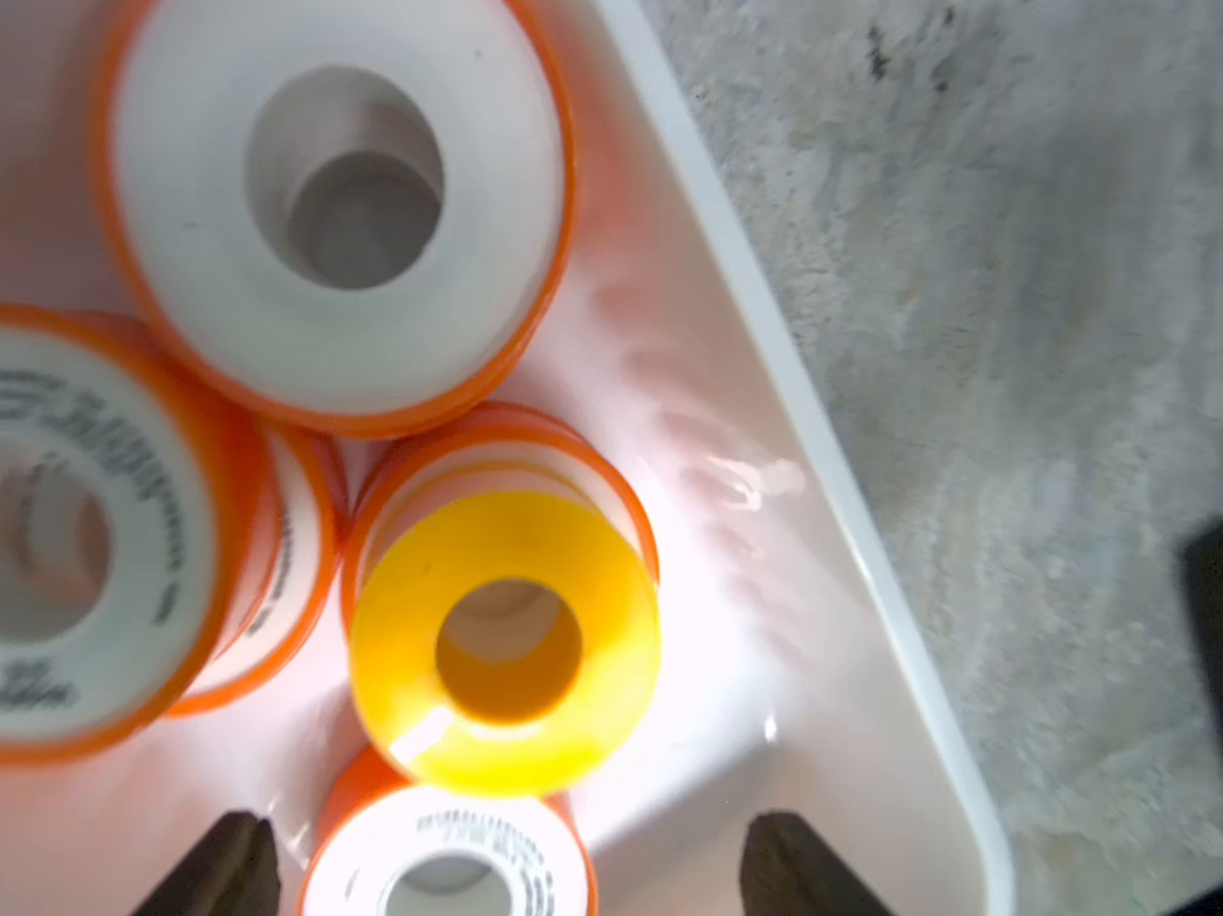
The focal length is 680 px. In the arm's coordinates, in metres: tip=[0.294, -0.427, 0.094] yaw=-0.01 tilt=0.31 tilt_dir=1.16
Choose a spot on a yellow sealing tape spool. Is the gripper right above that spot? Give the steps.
Yellow sealing tape spool: at (492, 727)
Spot straight below the gripper: (488, 699)
Gap right in the image: about 0.001 m
Gap up in the image: about -0.005 m
Image right, in the arm's axes = (cos(yaw), sin(yaw)) = (cos(-0.01), sin(-0.01)) = (1.000, -0.010)
Image up, in the arm's axes = (-sin(yaw), cos(yaw)) = (0.010, 1.000)
Move = gap right * image right + gap up * image up = 0.001 * (1.000, -0.010) + (-0.005) * (0.010, 1.000) = (0.001, -0.005) m
New position = tip + move = (0.294, -0.427) + (0.001, -0.005) = (0.295, -0.432) m
Distance to move = sqrt(0.001^2 + (-0.005)^2) = 0.005 m
Lined up (within 0.02 m)? 0.005 < 0.02, so yes
